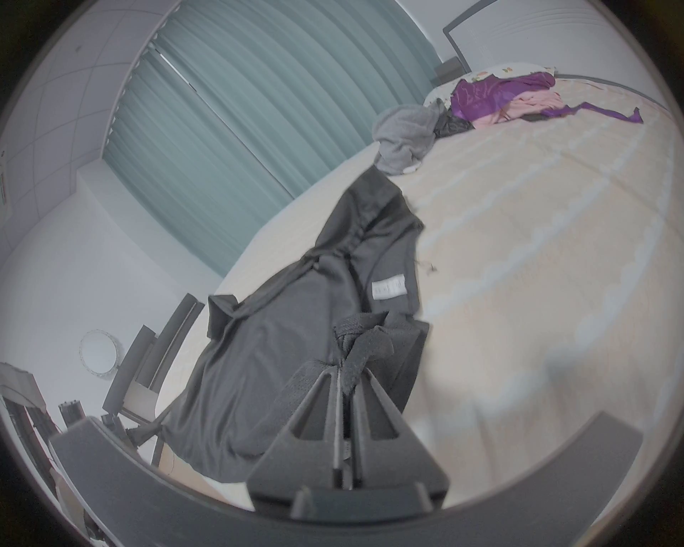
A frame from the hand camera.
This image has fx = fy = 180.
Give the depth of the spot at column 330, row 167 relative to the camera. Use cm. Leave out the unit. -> 140.7
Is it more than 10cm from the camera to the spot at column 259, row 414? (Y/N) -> Y.
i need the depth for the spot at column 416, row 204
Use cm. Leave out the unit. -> 23.8
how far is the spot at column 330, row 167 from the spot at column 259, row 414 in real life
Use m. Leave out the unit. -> 1.624
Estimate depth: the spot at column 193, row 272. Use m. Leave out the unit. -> 2.002
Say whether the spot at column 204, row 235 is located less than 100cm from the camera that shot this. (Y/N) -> N.
